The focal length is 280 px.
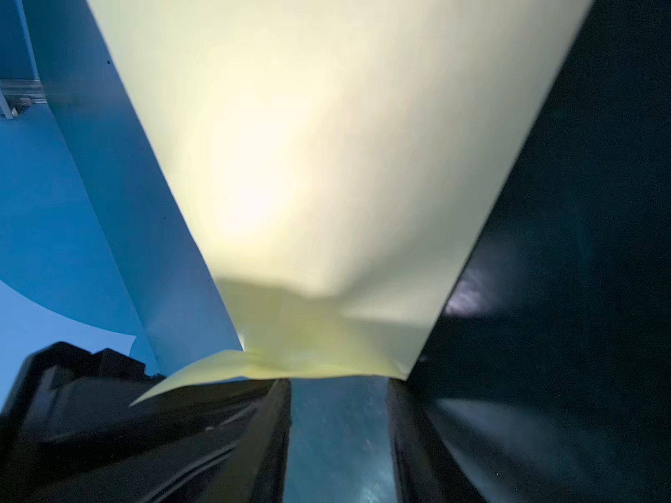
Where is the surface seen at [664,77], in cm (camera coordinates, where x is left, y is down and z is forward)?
(-4.4, -2.2, 3.6)

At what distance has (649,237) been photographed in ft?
0.14

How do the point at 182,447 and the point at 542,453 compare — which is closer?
the point at 542,453

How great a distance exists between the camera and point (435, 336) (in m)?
0.08

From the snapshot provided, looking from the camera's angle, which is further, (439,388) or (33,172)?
(33,172)

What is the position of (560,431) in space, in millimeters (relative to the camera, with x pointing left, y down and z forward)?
(-49, 36, 63)

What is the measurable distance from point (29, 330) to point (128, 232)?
16.57 inches

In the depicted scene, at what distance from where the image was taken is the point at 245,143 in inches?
2.65

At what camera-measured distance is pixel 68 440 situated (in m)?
0.10

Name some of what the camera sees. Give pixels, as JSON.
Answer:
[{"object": "paper", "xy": [324, 174]}]

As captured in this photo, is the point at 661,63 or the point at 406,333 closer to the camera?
the point at 661,63

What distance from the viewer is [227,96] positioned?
0.06 metres

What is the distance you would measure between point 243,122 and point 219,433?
99 mm

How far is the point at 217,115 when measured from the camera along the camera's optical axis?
0.221 feet

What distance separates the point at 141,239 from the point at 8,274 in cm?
48.1

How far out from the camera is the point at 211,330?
0.735ft

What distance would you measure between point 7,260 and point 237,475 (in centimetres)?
80.4

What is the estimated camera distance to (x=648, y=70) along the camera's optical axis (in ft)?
0.12
